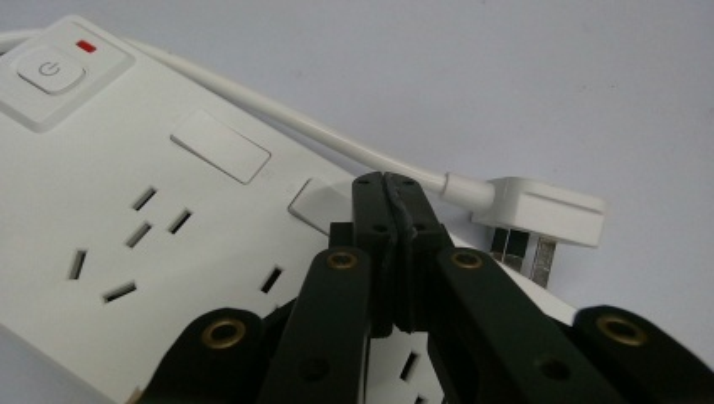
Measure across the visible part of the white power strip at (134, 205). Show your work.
Actual size ≈ 8.6 cm
Edge pixels: (47, 354), (203, 90)
Apparent size = √((203 − 47)² + (354 − 90)²) = 307 px
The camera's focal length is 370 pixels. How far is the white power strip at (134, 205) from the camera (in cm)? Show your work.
Depth = focal length × actual size ÷ apparent size = 370 × 8.6 ÷ 307 = 10.4 cm
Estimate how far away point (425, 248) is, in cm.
7.7
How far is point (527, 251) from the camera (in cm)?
13.1
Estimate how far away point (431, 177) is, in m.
0.131
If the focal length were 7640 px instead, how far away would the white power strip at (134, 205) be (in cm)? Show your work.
Depth = focal length × actual size ÷ apparent size = 7640 × 8.6 ÷ 307 = 214.0 cm
